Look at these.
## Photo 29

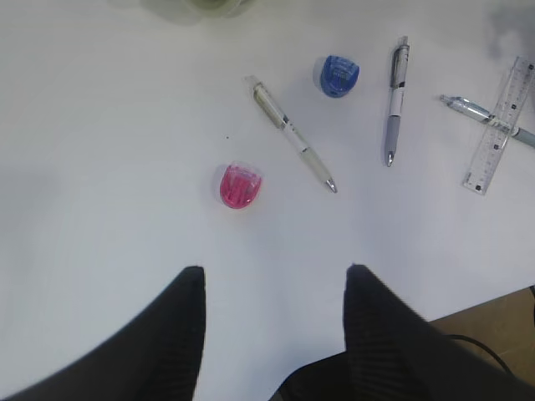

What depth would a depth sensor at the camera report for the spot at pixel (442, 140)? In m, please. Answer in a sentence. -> The range from the camera to the spot at pixel (442, 140) is 0.454 m.
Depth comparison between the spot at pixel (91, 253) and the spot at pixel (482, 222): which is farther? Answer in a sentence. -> Of the pair the spot at pixel (91, 253) and the spot at pixel (482, 222), the one farther out is the spot at pixel (482, 222).
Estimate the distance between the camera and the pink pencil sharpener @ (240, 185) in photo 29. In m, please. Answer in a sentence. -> Measured from the camera, the pink pencil sharpener @ (240, 185) in photo 29 is 0.398 m away.
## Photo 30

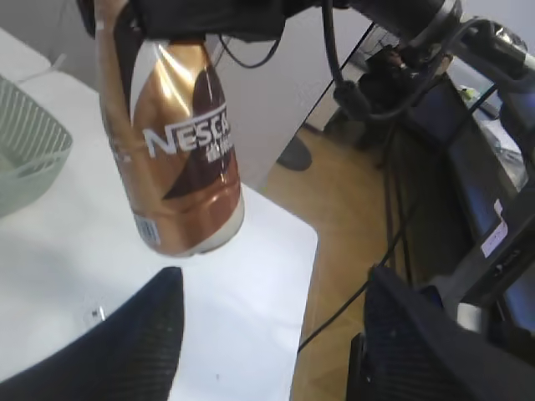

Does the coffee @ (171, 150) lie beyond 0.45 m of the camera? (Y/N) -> N
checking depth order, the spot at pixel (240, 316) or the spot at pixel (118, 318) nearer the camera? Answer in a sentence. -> Measured from the camera, the closer of the spot at pixel (240, 316) and the spot at pixel (118, 318) is the spot at pixel (118, 318).
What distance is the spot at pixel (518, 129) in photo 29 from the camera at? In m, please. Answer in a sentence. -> From the lens, the spot at pixel (518, 129) in photo 29 is about 0.469 m away.
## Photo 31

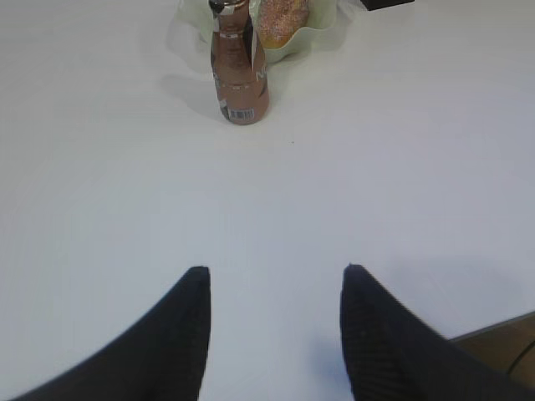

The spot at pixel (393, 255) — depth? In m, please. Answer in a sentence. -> Along the camera's viewing axis, the spot at pixel (393, 255) is 0.360 m out.
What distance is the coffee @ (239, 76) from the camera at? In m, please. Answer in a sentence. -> The estimated depth of the coffee @ (239, 76) from the camera is 0.412 m.
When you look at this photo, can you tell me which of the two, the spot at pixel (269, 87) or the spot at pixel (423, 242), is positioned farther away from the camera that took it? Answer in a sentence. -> Of the spot at pixel (269, 87) and the spot at pixel (423, 242), the more remote from the camera is the spot at pixel (269, 87).
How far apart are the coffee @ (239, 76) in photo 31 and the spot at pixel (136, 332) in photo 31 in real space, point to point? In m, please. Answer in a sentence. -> The 3D distance between the coffee @ (239, 76) in photo 31 and the spot at pixel (136, 332) in photo 31 comes to 0.358 m.
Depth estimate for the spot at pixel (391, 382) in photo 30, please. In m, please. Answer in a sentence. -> The camera is separated from the spot at pixel (391, 382) in photo 30 by 0.101 m.
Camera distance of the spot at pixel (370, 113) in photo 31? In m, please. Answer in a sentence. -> The camera is separated from the spot at pixel (370, 113) in photo 31 by 0.467 m.
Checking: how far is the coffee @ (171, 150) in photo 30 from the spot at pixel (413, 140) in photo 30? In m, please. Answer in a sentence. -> The distance from the coffee @ (171, 150) in photo 30 to the spot at pixel (413, 140) in photo 30 is 3.342 m.
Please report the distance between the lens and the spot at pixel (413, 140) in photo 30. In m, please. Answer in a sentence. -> Measured from the camera, the spot at pixel (413, 140) in photo 30 is 3.290 m away.
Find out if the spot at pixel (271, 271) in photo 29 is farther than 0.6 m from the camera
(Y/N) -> N
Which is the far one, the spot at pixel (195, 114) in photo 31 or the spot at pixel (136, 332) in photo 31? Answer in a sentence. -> For the spot at pixel (195, 114) in photo 31 versus the spot at pixel (136, 332) in photo 31, the deeper object is the spot at pixel (195, 114) in photo 31.
